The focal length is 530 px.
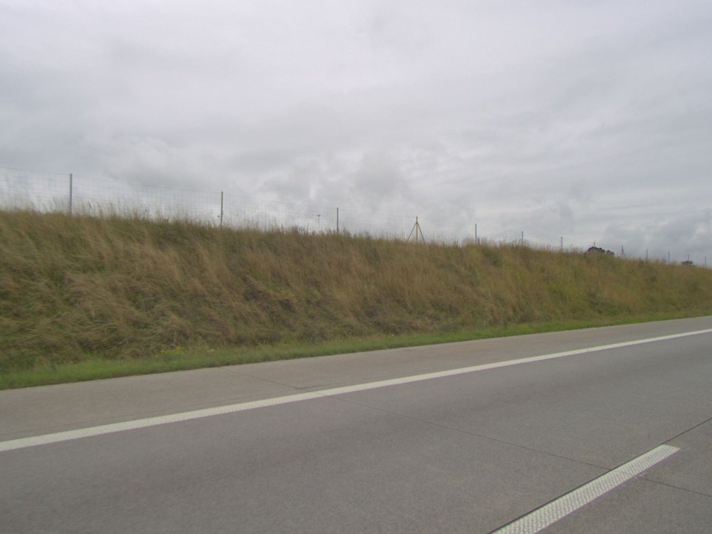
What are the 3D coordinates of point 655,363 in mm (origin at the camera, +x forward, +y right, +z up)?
(10350, 5608, -1746)

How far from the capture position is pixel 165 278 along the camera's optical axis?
47.1ft

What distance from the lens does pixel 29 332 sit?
10.9 meters

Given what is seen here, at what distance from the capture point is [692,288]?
41542mm

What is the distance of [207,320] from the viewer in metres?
13.8

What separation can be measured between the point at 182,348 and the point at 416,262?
1303cm

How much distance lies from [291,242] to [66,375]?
12.2 metres

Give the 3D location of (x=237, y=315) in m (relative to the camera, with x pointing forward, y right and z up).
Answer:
(14.65, -3.33, -1.31)

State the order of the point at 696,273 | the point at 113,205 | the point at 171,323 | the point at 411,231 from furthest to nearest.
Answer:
1. the point at 696,273
2. the point at 411,231
3. the point at 113,205
4. the point at 171,323

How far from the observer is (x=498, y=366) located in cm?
978

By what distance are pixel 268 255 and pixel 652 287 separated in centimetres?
3020

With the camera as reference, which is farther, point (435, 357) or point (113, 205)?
point (113, 205)

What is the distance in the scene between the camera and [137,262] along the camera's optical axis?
14.4 metres

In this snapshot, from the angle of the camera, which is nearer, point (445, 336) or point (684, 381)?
point (684, 381)

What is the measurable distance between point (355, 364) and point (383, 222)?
1517 centimetres

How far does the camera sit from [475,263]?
25907 millimetres

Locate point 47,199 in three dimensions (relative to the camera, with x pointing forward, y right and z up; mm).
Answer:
(14871, -8955, 1879)

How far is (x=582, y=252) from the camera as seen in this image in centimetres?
3682

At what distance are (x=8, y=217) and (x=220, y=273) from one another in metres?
5.88

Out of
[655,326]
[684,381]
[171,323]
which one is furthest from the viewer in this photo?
[655,326]

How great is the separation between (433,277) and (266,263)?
7766mm

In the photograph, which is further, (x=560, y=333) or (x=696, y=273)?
(x=696, y=273)

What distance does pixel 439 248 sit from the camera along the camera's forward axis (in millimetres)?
25741
